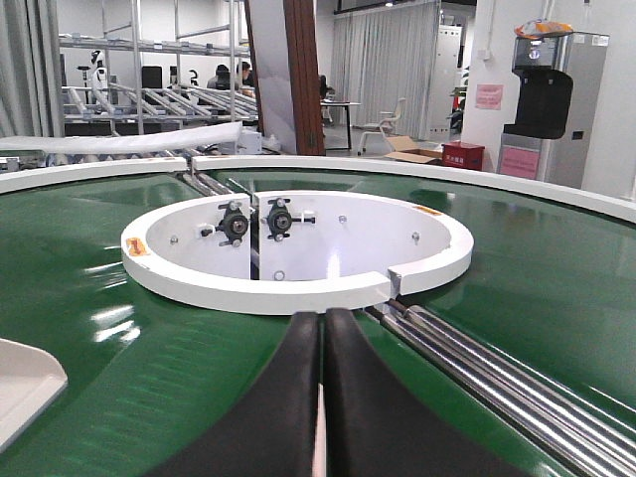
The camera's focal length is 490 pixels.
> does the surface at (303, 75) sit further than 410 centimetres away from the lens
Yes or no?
No.
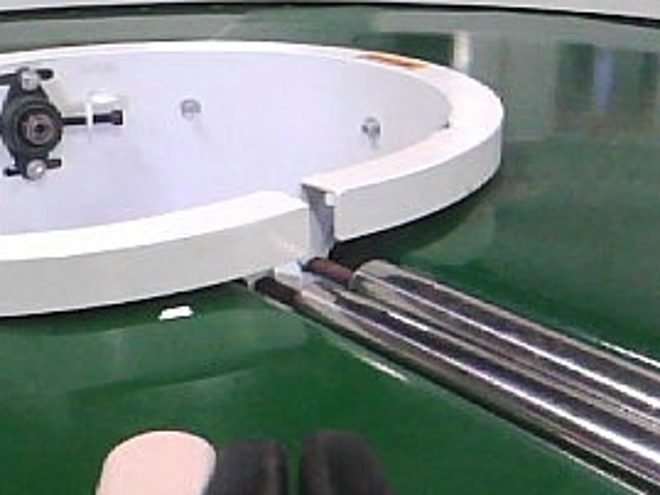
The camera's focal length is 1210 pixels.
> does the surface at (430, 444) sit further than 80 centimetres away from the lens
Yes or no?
No.
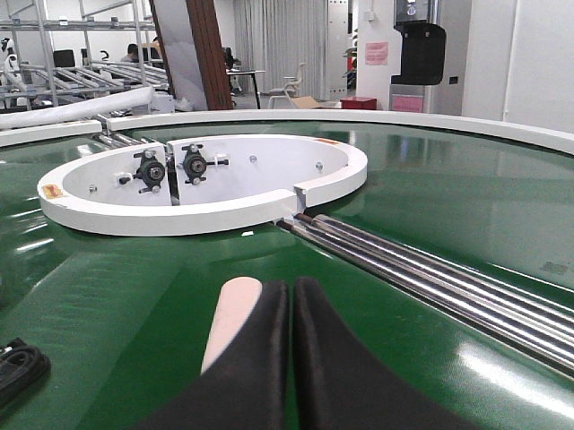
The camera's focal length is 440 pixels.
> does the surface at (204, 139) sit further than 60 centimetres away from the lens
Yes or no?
Yes.
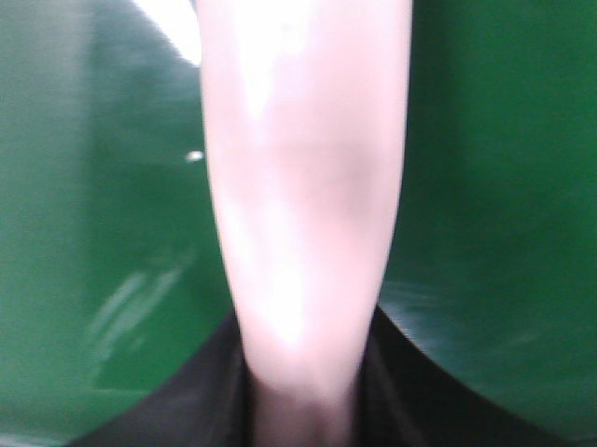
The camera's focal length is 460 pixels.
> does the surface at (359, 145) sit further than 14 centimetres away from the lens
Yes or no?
No.
